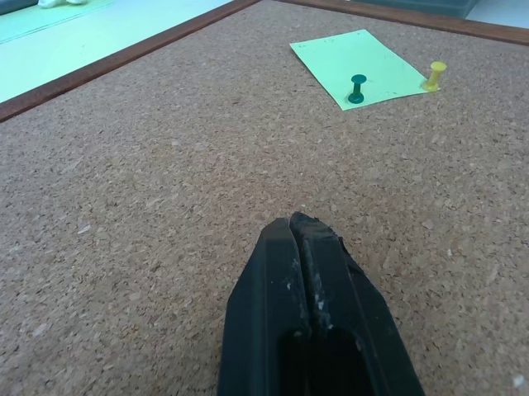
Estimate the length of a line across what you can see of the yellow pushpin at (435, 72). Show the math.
Physical span ≈ 1.5 cm
Opposite edges: (429, 91), (440, 61)
Span in the image = √((440 − 429)² + (91 − 61)²) = 32 px
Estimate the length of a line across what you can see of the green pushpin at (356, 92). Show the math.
Physical span ≈ 1.3 cm
Opposite edges: (355, 103), (358, 75)
Span in the image = √((358 − 355)² + (103 − 75)²) = 28 px
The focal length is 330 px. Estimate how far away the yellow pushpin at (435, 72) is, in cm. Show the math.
Depth = focal length × physical span ÷ span in the image = 330 × 1.5 ÷ 32 = 15.5 cm
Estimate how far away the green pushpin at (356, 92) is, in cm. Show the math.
Depth = focal length × physical span ÷ span in the image = 330 × 1.3 ÷ 28 = 15.3 cm
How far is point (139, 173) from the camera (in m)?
0.137
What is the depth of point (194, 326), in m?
0.092
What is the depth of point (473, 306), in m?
0.089
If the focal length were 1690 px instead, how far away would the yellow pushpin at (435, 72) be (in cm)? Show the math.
Depth = focal length × physical span ÷ span in the image = 1690 × 1.5 ÷ 32 = 79.2 cm
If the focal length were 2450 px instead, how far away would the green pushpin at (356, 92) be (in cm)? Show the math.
Depth = focal length × physical span ÷ span in the image = 2450 × 1.3 ÷ 28 = 113.8 cm
